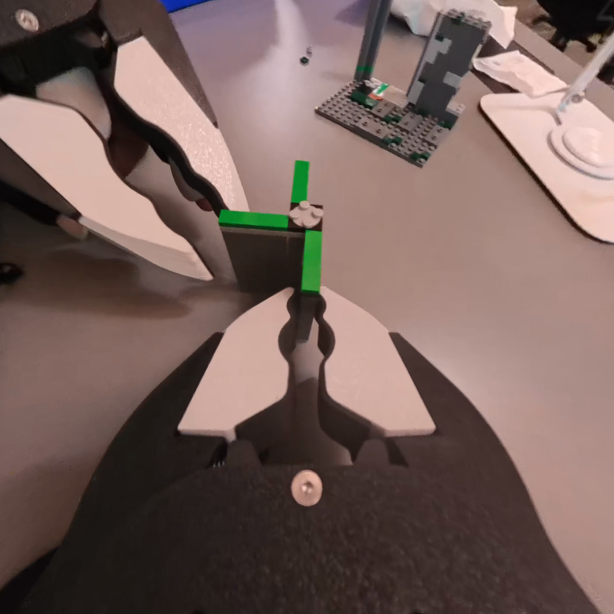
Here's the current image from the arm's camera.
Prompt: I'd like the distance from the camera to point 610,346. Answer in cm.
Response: about 18.9cm

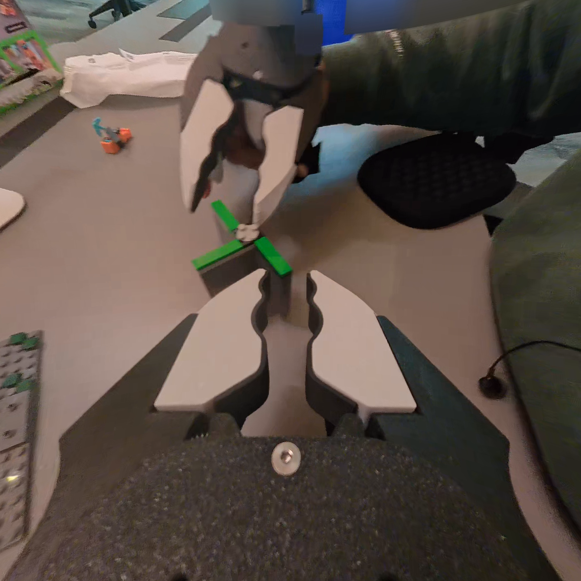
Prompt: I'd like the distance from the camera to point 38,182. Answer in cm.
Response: about 27.9cm

